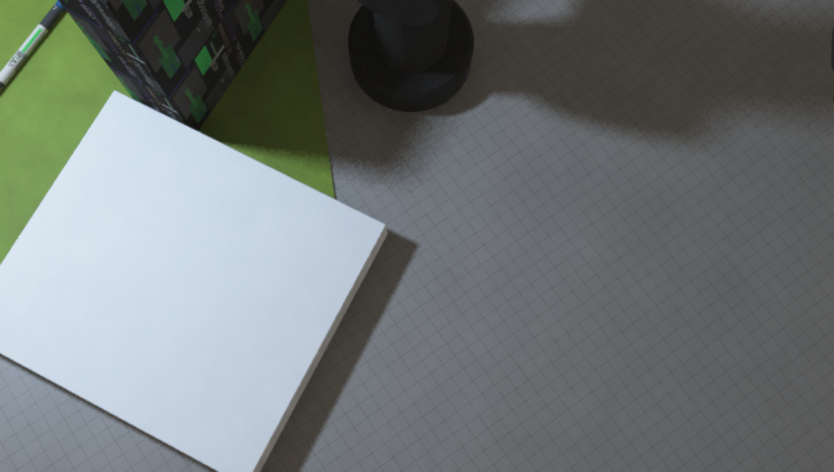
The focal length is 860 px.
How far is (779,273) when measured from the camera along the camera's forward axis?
2.316 ft

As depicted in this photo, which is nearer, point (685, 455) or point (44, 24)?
point (685, 455)

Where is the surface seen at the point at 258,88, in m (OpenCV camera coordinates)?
(-0.137, -0.128, 0.740)

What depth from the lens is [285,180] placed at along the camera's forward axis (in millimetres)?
687

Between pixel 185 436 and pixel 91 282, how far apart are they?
0.462 feet

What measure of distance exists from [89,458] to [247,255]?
19.8 centimetres

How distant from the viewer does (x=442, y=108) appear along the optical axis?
740 millimetres

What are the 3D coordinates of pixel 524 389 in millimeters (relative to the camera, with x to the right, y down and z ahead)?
(85, 122, 680)

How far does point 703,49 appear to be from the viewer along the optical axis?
75.7cm

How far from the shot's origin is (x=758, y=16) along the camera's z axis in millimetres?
766

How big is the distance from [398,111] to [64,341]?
32.7cm

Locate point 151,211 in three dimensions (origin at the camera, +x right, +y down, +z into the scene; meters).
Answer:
(-0.210, -0.019, 0.679)

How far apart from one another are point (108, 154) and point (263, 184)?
128mm

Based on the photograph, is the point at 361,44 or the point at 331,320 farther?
the point at 361,44

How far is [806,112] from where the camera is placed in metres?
0.743

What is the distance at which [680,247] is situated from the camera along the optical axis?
71.1 cm

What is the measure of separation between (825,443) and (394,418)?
0.338m

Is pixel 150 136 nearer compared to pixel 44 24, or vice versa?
pixel 150 136

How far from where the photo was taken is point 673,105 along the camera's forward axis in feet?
2.437

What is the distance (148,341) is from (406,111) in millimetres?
283

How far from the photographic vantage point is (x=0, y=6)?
75.7cm
